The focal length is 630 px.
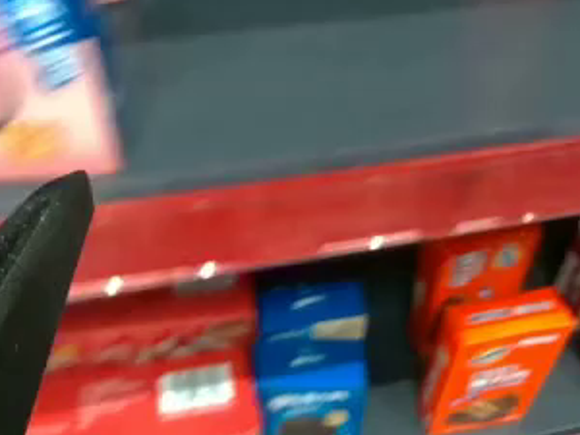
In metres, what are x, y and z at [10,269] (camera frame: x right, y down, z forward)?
(-0.043, 0.008, 0.097)

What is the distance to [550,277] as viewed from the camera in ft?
2.484

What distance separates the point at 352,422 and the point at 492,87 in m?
0.358

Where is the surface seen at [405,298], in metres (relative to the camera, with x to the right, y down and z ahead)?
(0.136, 0.097, 0.753)

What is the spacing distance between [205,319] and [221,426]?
0.098 m

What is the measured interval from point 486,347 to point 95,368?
13.31 inches

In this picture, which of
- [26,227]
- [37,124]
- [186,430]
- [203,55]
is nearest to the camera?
[26,227]

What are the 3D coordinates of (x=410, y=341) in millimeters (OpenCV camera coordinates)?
(135, 139, 709)

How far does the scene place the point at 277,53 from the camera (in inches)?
14.74

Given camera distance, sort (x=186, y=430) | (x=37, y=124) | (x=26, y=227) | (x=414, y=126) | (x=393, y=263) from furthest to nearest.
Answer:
(x=393, y=263), (x=186, y=430), (x=414, y=126), (x=37, y=124), (x=26, y=227)

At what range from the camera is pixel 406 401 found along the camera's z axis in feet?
2.197

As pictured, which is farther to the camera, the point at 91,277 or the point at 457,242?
the point at 457,242

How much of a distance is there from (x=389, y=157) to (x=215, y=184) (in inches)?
3.37

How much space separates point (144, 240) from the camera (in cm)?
30.0

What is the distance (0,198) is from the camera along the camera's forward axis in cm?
28.9

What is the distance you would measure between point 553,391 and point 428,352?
0.161 meters

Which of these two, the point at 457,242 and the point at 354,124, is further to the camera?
the point at 457,242

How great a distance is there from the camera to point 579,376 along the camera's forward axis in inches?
27.60

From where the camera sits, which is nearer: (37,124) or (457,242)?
(37,124)

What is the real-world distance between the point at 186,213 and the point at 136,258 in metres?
0.033

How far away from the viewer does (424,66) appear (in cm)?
36.4

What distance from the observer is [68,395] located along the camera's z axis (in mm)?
529

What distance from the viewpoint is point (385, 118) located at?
32.9cm
